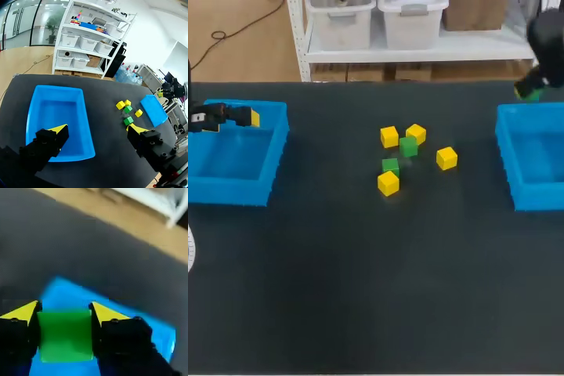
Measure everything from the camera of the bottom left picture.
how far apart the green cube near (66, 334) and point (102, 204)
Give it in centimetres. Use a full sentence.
The straight-line distance between the green cube near (66, 334) and point (102, 204) is 146cm.
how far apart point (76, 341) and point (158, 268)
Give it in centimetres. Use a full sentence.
The straight-line distance between point (76, 341) and point (158, 268) is 26cm.
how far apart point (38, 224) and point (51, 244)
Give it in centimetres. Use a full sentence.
The straight-line distance between point (38, 224) and point (51, 244) is 5cm.
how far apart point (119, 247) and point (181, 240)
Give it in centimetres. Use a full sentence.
The straight-line distance between point (119, 247) and point (181, 240) is 138cm.
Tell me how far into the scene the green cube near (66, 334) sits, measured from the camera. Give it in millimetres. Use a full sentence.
From the viewpoint of this photo, the green cube near (66, 334) is 108mm away.
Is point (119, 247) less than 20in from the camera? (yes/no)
Yes.
